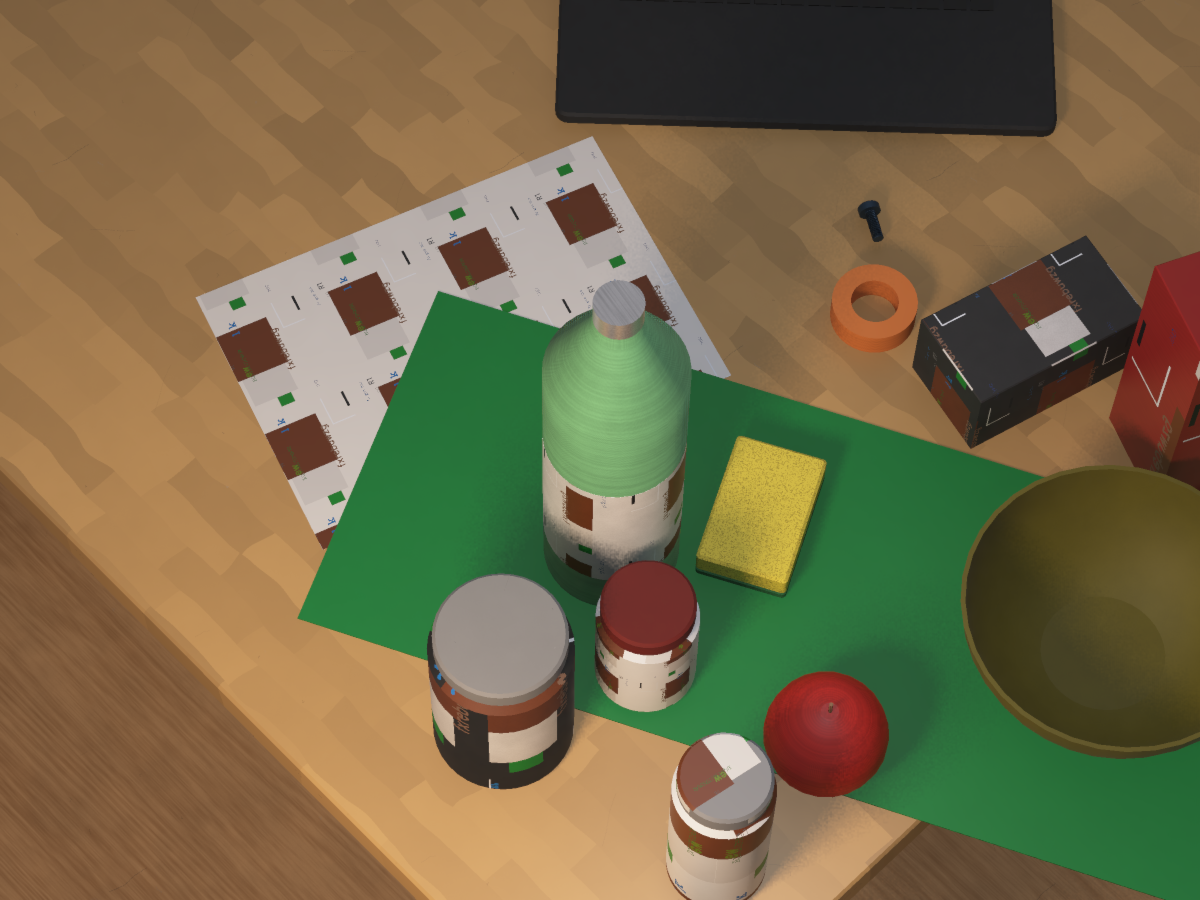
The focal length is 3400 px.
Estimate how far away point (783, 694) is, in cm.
208.9
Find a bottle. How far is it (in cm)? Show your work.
Location: (613, 441)
Endpoints: (542, 443), (686, 443)
Size in the image = 686 - 542 = 144 px
Real size ≈ 8.6 cm
Distance = focal length × real size / size in the image = 3400 × 8.6 / 144 = 203.1 cm
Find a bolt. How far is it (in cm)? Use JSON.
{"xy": [871, 218], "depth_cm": 230.6}
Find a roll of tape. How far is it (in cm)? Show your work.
Location: (880, 286)
Endpoints: (867, 351), (880, 265)
Size in the image = √((880 - 867)² + (351 - 265)²) = 87 px
Real size ≈ 6.1 cm
Distance = focal length × real size / size in the image = 3400 × 6.1 / 87 = 238.4 cm
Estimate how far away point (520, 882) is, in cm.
209.1
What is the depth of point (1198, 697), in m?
2.13
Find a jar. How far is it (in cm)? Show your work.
Location: (720, 818)
Endpoints: (669, 813), (772, 821)
Size in the image = √((772 - 669)² + (821 - 813)²) = 103 px
Real size ≈ 6.1 cm
Distance = focal length × real size / size in the image = 3400 × 6.1 / 103 = 201.4 cm
